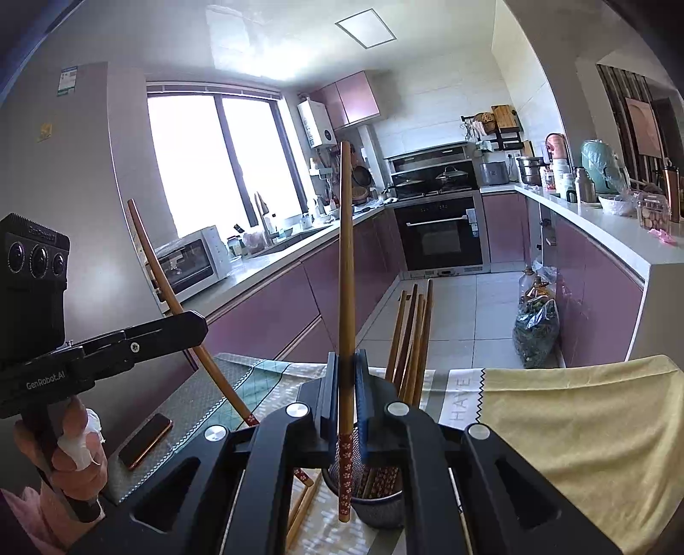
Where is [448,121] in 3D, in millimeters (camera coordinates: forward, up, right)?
(2085, 1774, 1066)

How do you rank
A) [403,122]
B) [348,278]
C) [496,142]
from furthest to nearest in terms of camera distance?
[403,122]
[496,142]
[348,278]

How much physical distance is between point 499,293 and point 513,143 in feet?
5.05

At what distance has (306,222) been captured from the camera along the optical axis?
2.13 m

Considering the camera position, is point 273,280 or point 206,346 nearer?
point 206,346

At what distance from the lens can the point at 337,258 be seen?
1592 millimetres

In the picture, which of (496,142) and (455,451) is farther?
(496,142)

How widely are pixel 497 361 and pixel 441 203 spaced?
56.81 inches

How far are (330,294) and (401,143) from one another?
1.99 metres

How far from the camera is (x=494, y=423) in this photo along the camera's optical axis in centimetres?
24.2

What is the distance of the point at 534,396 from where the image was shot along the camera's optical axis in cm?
24.4

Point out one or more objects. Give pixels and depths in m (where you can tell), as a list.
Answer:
- phone [145, 440]: 0.335 m
- holder [381, 502]: 0.140 m
- standing chopsticks [411, 342]
- yellow cloth [577, 427]

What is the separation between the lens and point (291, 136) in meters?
2.15

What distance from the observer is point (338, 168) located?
254.4 centimetres

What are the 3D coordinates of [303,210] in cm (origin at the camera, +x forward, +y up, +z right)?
(242.7, 82.0, -38.7)

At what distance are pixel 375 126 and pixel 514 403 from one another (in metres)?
2.96

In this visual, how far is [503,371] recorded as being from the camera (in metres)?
0.30

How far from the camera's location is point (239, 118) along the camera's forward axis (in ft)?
5.62
